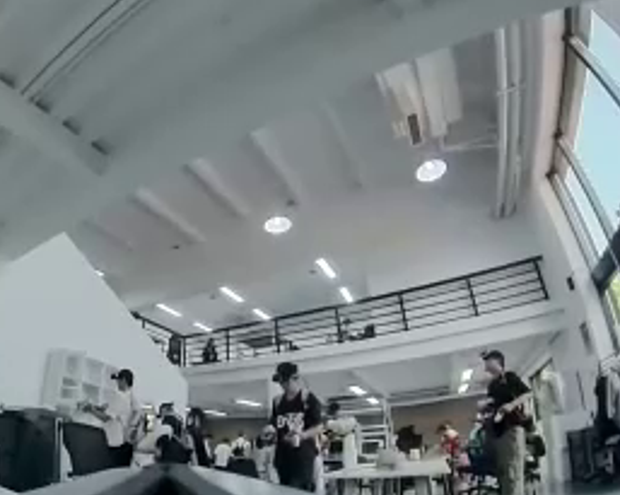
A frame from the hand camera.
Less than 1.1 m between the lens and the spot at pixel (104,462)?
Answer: no
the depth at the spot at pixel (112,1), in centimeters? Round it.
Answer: 138 cm
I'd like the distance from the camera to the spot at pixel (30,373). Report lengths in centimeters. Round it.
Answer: 313 cm
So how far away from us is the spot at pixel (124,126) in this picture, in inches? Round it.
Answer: 79 in
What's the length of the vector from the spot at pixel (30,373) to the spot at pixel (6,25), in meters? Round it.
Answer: 3.63 m
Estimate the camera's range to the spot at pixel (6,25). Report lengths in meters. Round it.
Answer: 1.26 m
